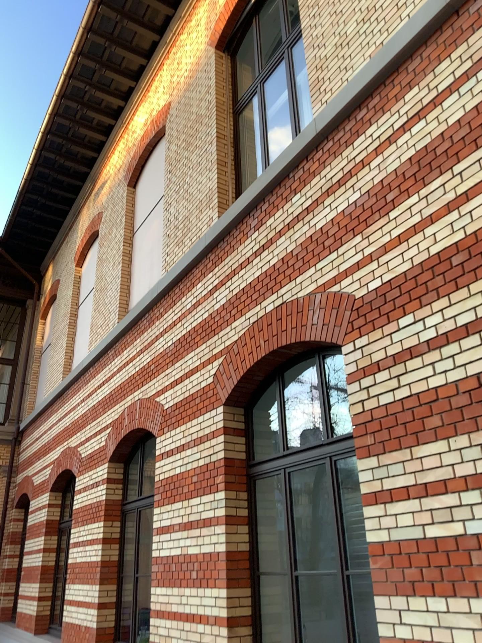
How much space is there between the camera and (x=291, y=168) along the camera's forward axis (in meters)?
4.79

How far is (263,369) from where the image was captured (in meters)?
4.75

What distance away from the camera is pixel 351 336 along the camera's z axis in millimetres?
3742

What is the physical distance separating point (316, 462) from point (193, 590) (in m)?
1.68

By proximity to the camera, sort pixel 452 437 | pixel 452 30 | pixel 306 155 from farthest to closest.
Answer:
pixel 306 155, pixel 452 30, pixel 452 437

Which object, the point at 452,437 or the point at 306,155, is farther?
the point at 306,155

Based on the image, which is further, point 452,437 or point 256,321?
point 256,321

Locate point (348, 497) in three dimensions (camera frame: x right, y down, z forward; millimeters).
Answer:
(776, 1300, 3791)

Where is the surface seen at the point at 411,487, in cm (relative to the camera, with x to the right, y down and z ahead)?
(97, 97, 301)

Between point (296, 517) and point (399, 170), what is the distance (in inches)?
107

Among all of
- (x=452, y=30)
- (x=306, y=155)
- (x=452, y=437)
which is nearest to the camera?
(x=452, y=437)

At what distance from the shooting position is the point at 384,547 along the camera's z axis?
3.11 m

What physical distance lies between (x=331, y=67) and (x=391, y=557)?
385 centimetres

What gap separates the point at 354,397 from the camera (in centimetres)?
362

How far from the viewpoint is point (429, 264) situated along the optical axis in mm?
3246

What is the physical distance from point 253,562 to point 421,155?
3.55 m

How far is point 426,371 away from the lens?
309 centimetres

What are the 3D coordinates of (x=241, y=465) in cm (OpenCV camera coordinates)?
(1, 138, 491)

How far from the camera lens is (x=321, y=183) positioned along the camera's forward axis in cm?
436

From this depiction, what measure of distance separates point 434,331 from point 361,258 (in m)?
0.89

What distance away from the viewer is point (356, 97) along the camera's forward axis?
4.20 meters

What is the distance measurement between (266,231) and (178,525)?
2.84 meters
